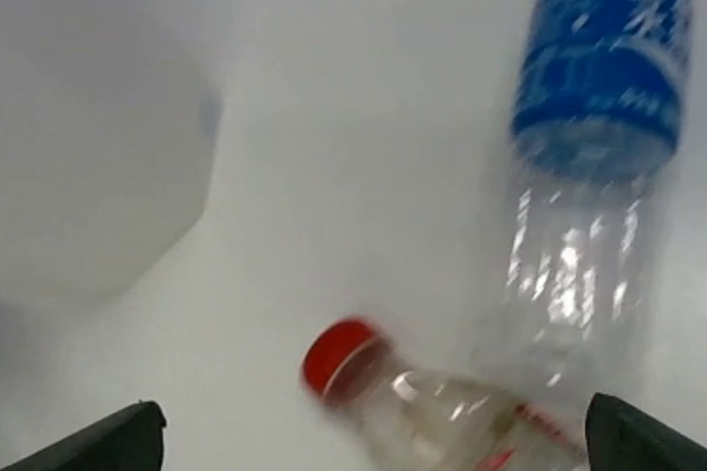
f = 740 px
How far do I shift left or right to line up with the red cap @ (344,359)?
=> Left by 1.7 cm
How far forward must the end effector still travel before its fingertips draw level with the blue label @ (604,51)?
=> Around 15.8 cm
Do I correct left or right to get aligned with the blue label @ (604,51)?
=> Right
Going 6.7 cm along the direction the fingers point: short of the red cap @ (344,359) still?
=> Yes
